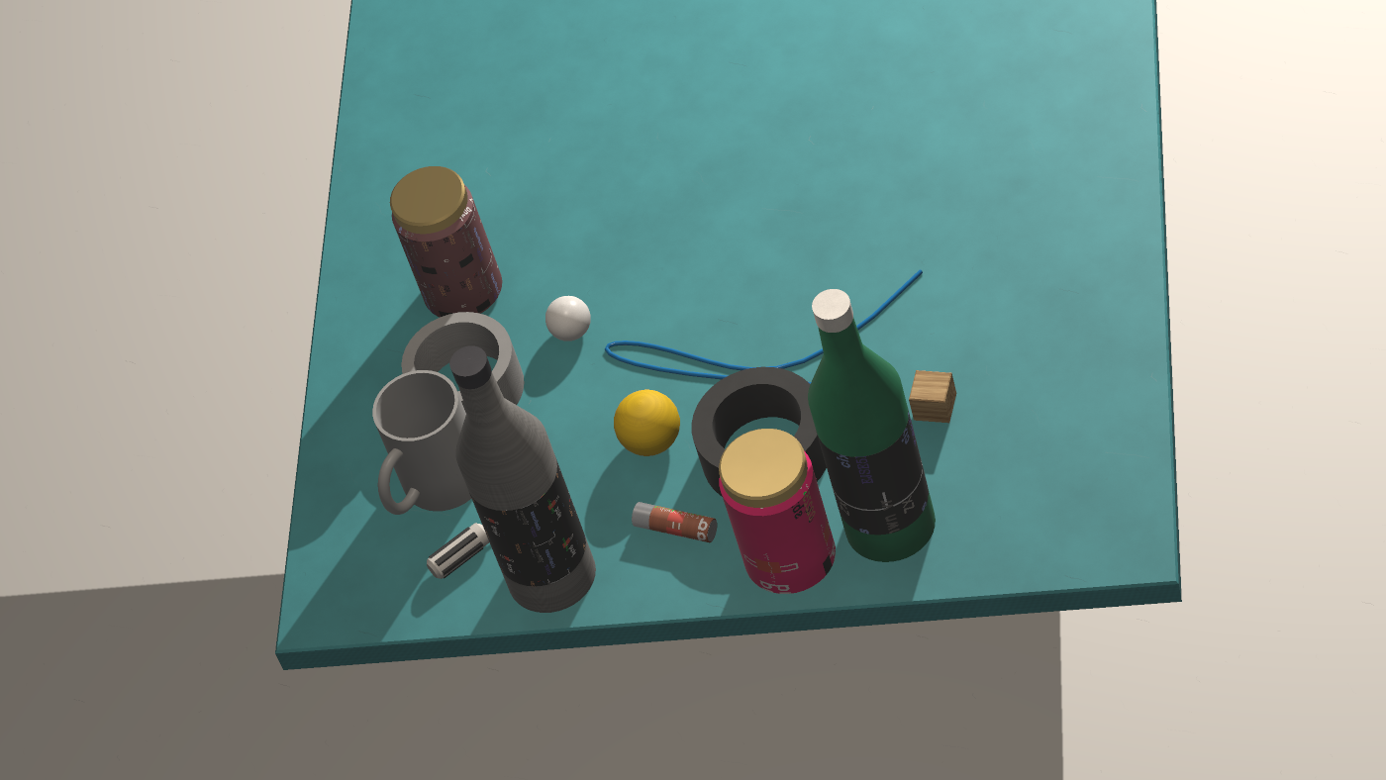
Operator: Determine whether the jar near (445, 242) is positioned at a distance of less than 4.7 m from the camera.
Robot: yes
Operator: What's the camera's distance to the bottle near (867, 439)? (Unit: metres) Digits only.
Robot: 3.24
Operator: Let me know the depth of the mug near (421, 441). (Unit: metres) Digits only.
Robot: 3.42
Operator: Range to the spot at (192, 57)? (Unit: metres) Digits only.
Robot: 4.96
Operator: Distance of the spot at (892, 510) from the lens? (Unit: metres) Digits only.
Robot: 3.32
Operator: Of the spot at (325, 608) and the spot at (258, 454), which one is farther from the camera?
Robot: spot at (258, 454)
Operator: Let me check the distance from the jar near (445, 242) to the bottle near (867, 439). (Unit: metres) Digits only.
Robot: 0.49
